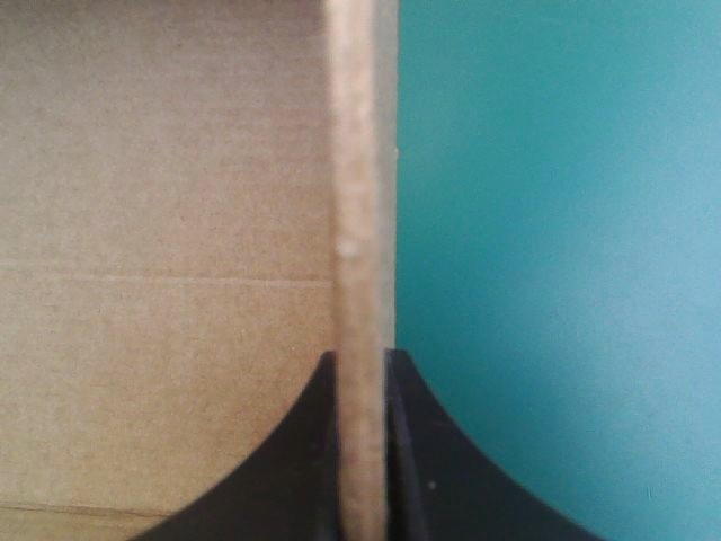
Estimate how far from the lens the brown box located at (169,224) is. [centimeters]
I'd say 16.3 cm.

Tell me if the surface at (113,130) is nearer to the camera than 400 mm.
yes

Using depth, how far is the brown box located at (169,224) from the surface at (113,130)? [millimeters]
That's roughly 31 mm.

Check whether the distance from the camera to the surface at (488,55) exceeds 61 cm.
no

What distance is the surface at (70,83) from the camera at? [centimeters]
The depth is 15.8 cm.

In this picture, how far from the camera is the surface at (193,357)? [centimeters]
Depth: 17.1 cm.

